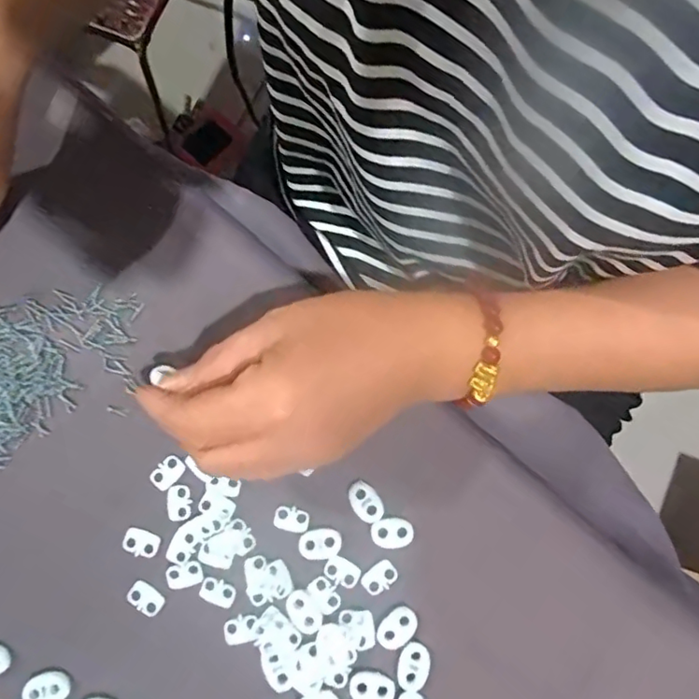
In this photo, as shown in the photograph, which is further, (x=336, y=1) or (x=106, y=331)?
(x=106, y=331)

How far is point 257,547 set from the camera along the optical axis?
29.8 cm

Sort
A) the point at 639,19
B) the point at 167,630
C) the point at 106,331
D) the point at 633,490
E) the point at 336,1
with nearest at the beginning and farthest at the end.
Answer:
the point at 639,19, the point at 336,1, the point at 167,630, the point at 106,331, the point at 633,490

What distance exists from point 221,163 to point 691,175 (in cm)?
70.9

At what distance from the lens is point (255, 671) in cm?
28.5

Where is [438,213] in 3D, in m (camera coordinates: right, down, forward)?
(0.050, -0.077, 0.317)

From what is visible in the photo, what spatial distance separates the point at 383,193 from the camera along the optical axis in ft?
1.032

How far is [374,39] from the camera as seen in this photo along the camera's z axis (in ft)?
0.752

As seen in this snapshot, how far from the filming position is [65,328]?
1.061ft

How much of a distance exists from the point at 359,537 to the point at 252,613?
0.067 metres

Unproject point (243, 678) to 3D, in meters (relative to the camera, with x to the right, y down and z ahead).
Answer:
(-0.054, 0.167, 0.285)

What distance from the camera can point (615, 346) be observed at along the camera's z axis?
28.9 cm

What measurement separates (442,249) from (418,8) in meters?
0.146

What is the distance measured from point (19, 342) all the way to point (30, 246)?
61 millimetres

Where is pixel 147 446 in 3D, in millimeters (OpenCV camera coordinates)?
(-111, 53, 307)

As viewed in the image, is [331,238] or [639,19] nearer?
[639,19]

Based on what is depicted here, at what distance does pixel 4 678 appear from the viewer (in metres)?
0.284

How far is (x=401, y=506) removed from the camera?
0.995 feet

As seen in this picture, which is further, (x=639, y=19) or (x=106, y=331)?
(x=106, y=331)

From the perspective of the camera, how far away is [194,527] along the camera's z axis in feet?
0.982

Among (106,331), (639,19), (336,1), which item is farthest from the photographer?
(106,331)

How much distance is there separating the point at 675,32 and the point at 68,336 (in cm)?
31.4

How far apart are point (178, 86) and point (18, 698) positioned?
3.044 ft
